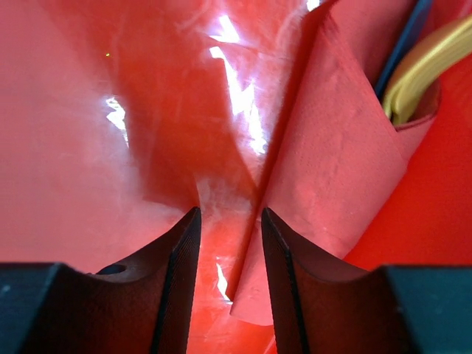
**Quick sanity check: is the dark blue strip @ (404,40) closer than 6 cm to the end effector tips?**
nope

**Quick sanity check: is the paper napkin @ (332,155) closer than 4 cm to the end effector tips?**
nope

